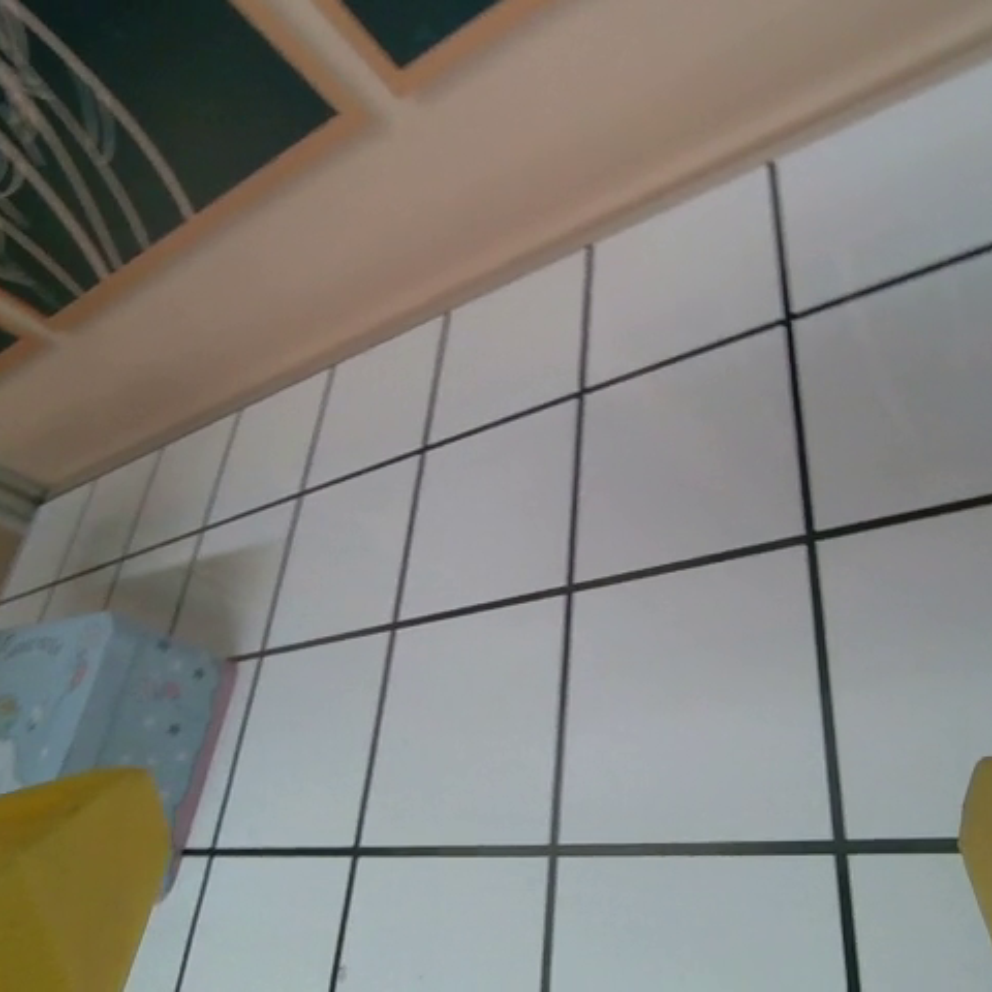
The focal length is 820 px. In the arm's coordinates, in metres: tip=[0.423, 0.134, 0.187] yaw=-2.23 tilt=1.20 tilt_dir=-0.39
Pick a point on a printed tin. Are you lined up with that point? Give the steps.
Printed tin: pixel (58, 714)
Going straight down, the gripper lands at: (942, 973)
Gap right in the image ≈ -0.345 m
Gap up in the image ≈ 0.125 m
Image right, in the arm's axes = (cos(yaw), sin(yaw)) = (cos(-2.23), sin(-2.23)) = (-0.612, -0.790)
Image up, in the arm's axes = (-sin(yaw), cos(yaw)) = (0.790, -0.612)
Move = gap right * image right + gap up * image up = -0.345 * (-0.612, -0.790) + 0.125 * (0.790, -0.612) = (0.310, 0.196) m
Target = tip + move = (0.423, 0.134) + (0.310, 0.196) = (0.733, 0.330) m
Length of the move = sqrt(0.310^2 + 0.196^2) = 0.367 m
Lined up (within 0.02 m)? 0.367 >= 0.02, so no
